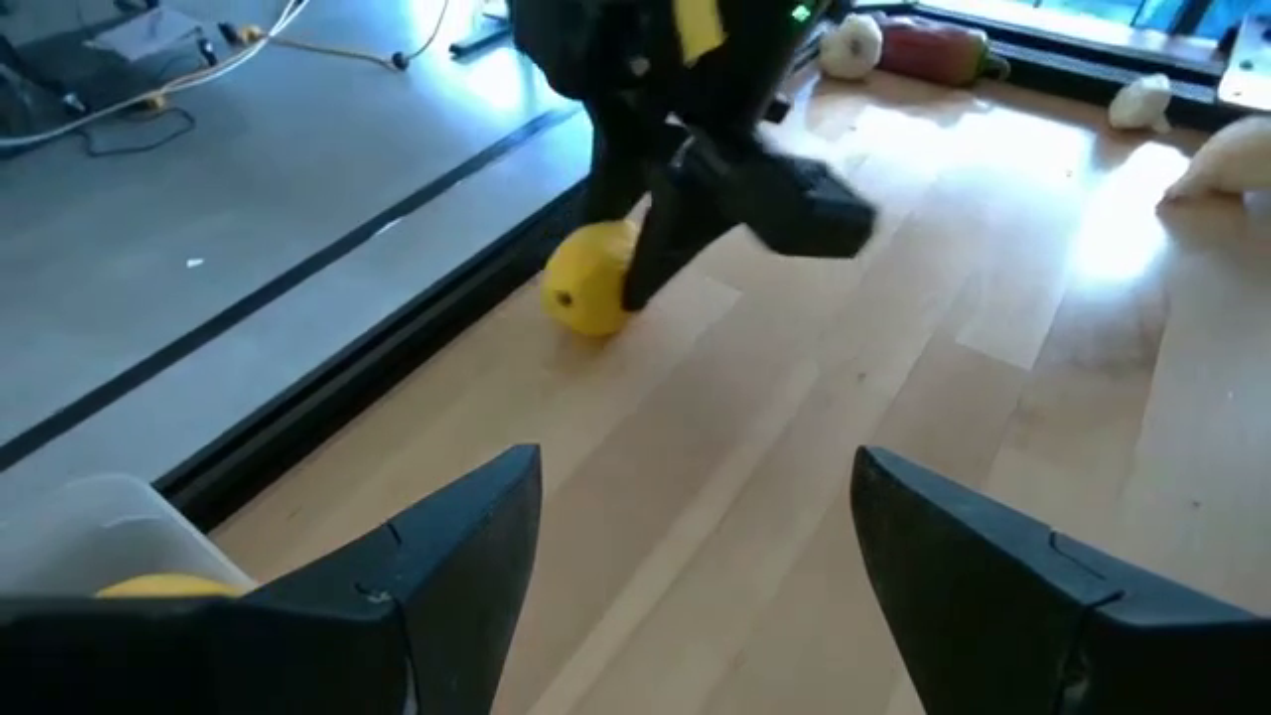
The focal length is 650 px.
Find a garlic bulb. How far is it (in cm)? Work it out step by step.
Location: (854, 40)
Edge pixels: (819, 47), (882, 47)
Apparent size = 882 - 819 = 63 px
Actual size ≈ 4.7 cm
Depth = focal length × actual size / apparent size = 650 × 4.7 / 63 = 48.5 cm
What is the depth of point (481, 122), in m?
2.222
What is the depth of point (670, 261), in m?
0.272
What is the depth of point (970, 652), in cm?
7.3
